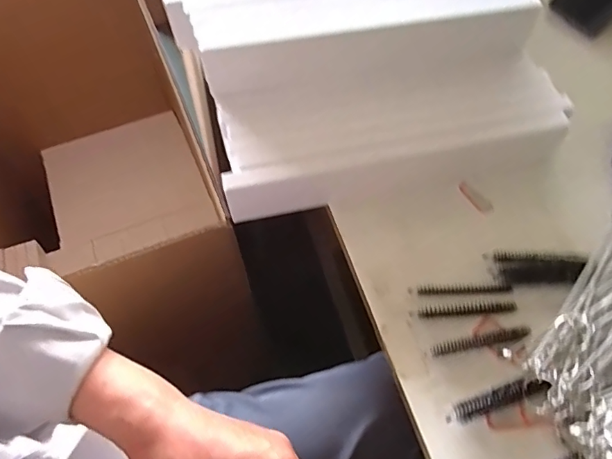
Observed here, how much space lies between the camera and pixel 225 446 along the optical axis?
0.885 ft

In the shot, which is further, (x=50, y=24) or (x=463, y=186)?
(x=50, y=24)

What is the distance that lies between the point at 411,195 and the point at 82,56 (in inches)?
31.56

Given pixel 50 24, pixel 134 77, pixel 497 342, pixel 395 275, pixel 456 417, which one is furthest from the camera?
pixel 134 77

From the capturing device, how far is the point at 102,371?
276mm

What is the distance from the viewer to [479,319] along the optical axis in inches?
14.73

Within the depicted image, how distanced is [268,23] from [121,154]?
2.524 feet

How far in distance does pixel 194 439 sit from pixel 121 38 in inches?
34.82

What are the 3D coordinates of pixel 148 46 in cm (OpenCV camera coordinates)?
(-32.6, -37.9, 96.3)

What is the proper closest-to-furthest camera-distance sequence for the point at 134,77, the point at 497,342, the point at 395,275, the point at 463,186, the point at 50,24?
the point at 497,342 → the point at 395,275 → the point at 463,186 → the point at 50,24 → the point at 134,77

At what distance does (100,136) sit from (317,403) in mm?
906

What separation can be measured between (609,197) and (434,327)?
0.693 ft

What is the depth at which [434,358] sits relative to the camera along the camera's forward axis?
35.7cm

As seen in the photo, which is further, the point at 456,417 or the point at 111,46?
the point at 111,46

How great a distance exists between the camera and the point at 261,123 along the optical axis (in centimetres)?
42.2

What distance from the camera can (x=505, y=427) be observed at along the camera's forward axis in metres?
0.331

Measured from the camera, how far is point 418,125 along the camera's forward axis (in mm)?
418

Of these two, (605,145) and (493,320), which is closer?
(493,320)

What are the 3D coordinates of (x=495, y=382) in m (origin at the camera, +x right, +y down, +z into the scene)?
(0.138, 0.112, 0.340)

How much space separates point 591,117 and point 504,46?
0.421ft

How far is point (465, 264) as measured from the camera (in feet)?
1.298

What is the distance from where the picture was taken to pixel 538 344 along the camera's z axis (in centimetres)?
34.9

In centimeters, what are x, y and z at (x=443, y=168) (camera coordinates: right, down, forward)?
(12.6, -5.6, 42.9)
